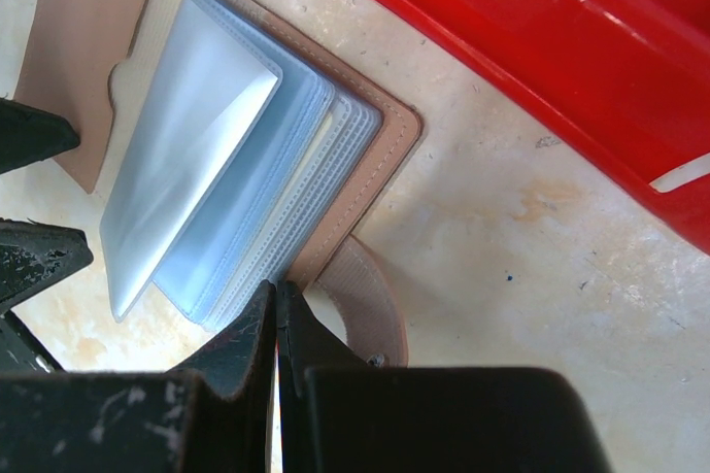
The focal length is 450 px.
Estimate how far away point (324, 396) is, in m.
0.036
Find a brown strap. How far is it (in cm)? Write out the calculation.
Location: (375, 308)
Opposite edges: (342, 318), (391, 293)
Size in the image = √((391 - 342)² + (318 - 293)²) = 55 px
Actual size ≈ 1.8 cm
Depth = focal length × actual size / size in the image = 450 × 1.8 / 55 = 14.7 cm
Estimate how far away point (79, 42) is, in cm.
18.0
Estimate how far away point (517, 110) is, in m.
0.110
